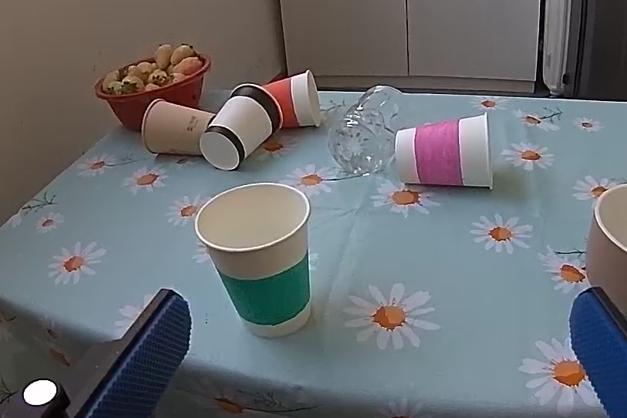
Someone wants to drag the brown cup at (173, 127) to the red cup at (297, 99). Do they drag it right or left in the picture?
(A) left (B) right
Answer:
(B)
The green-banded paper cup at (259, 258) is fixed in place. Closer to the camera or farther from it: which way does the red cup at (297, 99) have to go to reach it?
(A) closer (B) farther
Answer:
(A)
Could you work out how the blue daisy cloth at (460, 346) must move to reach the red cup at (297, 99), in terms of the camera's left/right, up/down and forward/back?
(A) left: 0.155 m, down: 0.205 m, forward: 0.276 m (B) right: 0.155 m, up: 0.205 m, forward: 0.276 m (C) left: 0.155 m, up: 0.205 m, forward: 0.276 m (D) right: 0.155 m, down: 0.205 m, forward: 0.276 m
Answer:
(C)
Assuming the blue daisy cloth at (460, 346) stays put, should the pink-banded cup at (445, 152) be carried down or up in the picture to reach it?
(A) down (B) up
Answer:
(A)
